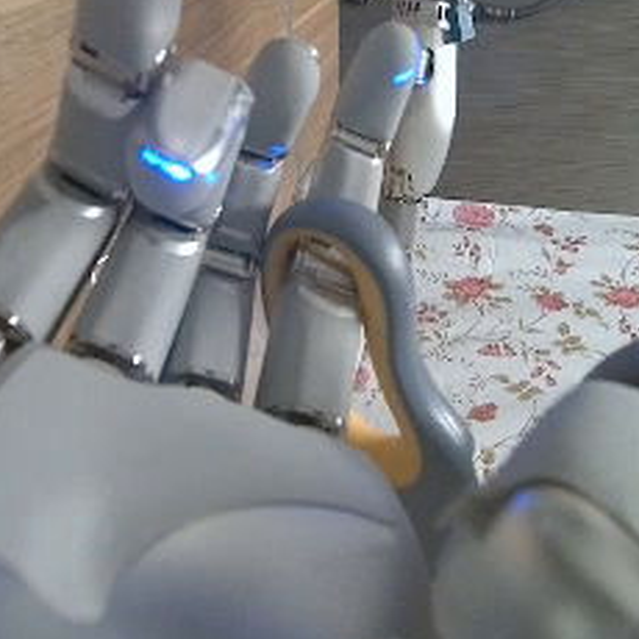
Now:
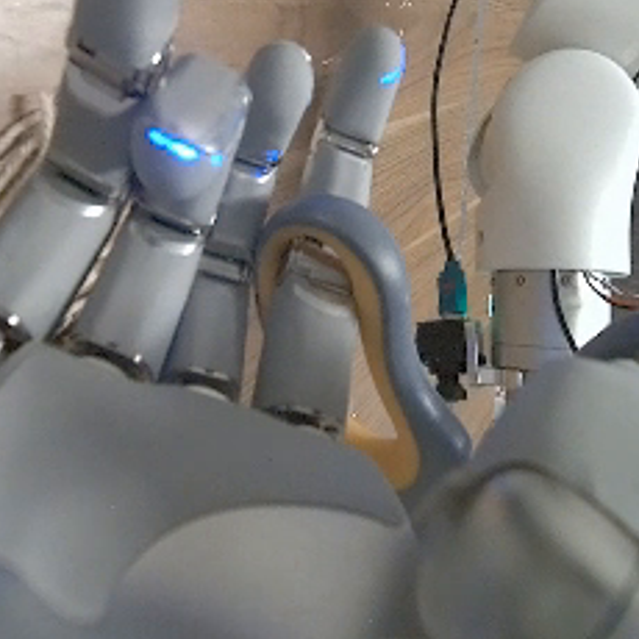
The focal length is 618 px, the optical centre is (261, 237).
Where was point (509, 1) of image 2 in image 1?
out of view
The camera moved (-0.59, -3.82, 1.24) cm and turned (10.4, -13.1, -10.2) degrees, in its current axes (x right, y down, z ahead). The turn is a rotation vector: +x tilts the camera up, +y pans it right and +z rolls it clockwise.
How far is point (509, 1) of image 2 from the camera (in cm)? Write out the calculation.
In image 1: out of view, so can't triangulate
Depth by eye ≈ 68.0 cm
